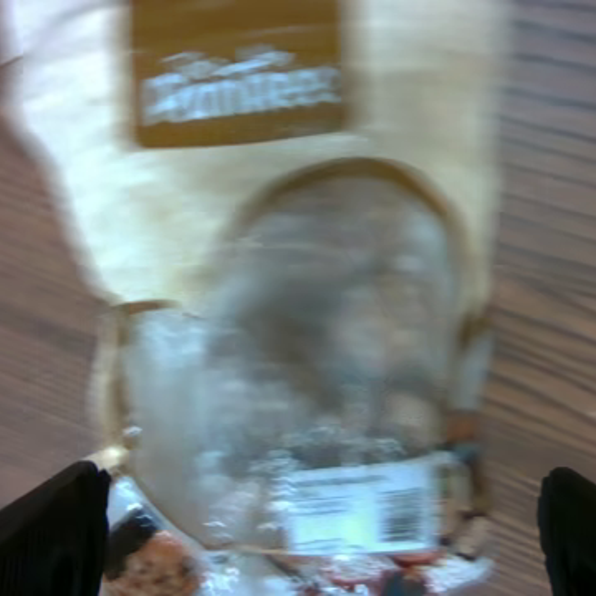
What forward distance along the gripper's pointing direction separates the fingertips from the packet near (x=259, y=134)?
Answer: 87 mm
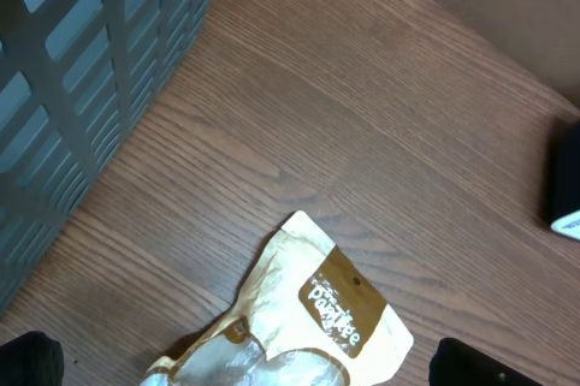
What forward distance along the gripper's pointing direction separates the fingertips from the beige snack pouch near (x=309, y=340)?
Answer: 152 mm
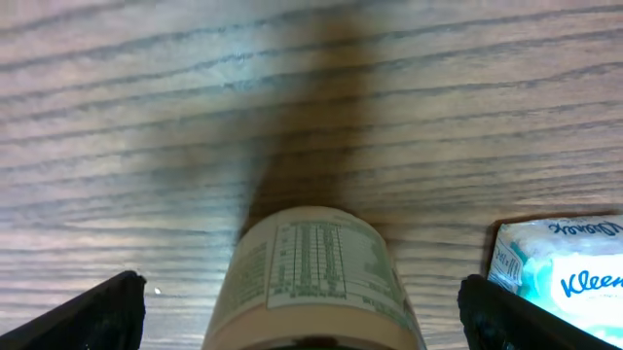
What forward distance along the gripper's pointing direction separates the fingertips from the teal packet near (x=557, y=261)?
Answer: 12 mm
